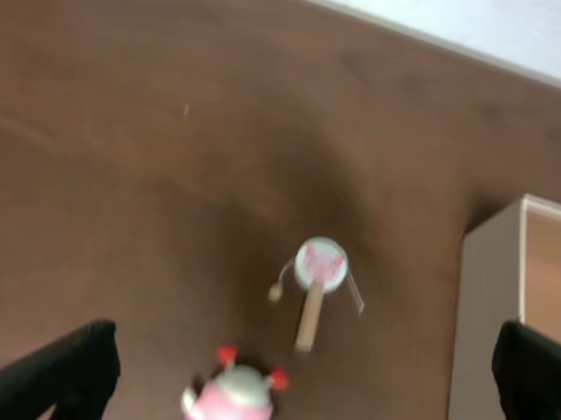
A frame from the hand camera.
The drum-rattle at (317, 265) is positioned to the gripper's right.
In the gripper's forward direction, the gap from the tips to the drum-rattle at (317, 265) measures 0.240 m.
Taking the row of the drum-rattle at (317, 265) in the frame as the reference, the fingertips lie below it.
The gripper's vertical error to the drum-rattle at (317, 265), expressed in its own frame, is 0.147 m down.
